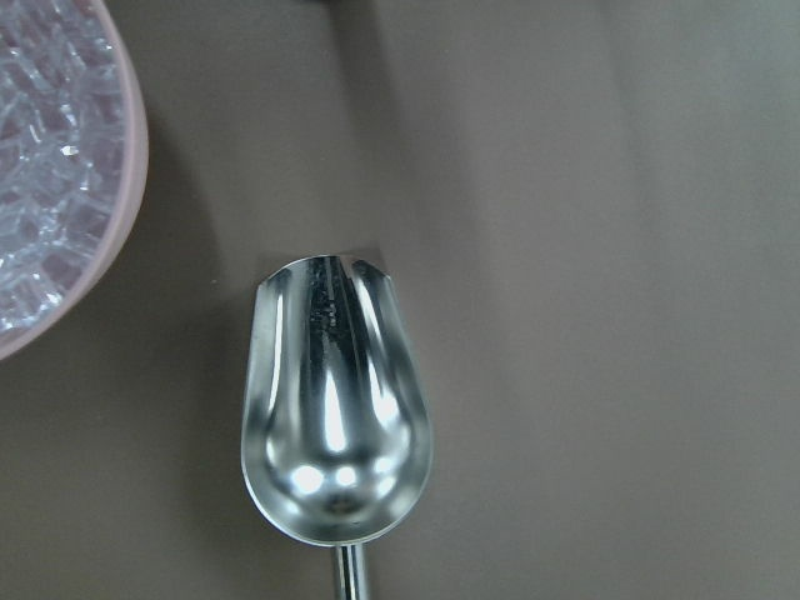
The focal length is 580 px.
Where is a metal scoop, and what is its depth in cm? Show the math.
Pixel: (338, 425)
Edge pixels: (243, 428), (430, 428)
Apparent size = 430 - 243 = 187 px
Physical size ≈ 9.6 cm
Depth = focal length * physical size / apparent size = 580 * 9.6 / 187 = 29.8 cm
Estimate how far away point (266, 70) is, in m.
0.305
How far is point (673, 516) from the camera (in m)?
0.358
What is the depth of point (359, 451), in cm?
30.7
